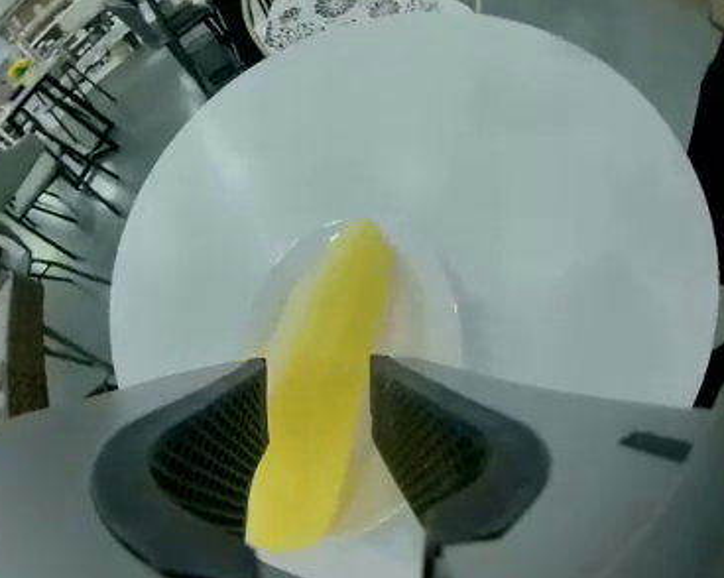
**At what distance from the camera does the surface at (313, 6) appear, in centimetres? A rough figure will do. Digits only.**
49

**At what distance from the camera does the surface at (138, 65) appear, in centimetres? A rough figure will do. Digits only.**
205

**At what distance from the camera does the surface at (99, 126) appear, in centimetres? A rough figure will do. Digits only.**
165

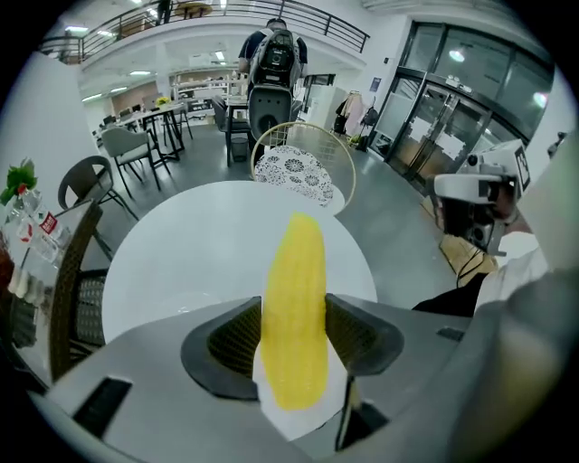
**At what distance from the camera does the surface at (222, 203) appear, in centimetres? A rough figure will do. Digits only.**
29

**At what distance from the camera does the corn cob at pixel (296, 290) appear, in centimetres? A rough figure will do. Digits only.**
10

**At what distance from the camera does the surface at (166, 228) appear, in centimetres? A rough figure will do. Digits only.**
22

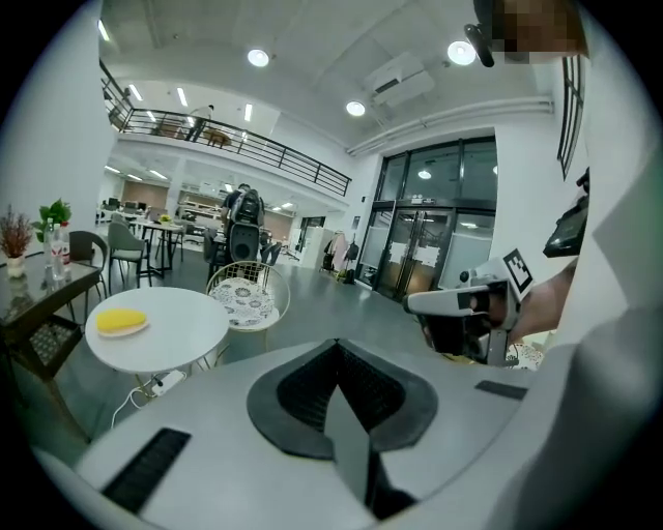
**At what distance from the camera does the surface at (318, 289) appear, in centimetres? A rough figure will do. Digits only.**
357

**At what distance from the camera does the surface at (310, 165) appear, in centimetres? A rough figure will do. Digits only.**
459

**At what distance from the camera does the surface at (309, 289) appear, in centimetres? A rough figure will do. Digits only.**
340

